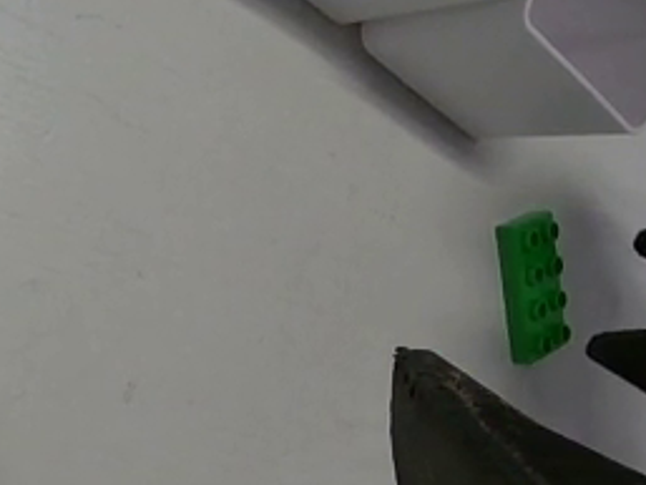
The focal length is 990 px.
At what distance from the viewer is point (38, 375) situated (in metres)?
0.282

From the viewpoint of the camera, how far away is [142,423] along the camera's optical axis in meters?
0.310

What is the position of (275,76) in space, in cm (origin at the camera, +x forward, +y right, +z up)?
(35.2, -1.8, 5.9)

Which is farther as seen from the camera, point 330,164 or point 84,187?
point 330,164

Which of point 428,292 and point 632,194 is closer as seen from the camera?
point 428,292

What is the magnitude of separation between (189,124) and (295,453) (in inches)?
4.95

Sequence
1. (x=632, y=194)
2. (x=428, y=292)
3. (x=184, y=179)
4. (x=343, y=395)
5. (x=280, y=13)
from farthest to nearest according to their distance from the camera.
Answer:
(x=632, y=194), (x=428, y=292), (x=343, y=395), (x=280, y=13), (x=184, y=179)

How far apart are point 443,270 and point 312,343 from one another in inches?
3.22

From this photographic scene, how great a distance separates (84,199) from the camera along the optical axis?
0.964ft

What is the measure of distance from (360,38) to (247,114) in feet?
0.207

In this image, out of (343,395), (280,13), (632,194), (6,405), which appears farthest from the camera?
(632,194)

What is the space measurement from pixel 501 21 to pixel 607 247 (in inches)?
8.57

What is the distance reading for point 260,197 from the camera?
1.138 ft

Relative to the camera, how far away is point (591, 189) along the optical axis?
51.0 centimetres

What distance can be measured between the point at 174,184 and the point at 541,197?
8.55 inches

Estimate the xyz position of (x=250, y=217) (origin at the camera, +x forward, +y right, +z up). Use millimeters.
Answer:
(343, -26, 9)

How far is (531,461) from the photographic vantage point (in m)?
0.100

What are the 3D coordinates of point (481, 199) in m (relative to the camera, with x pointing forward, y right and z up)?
(0.442, 0.067, 0.018)

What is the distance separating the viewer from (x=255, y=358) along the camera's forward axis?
34.6 centimetres

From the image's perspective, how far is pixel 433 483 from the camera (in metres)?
0.125

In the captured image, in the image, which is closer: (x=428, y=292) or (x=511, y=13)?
(x=511, y=13)

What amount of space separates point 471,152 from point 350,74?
0.267ft

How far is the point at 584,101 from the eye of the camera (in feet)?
1.233
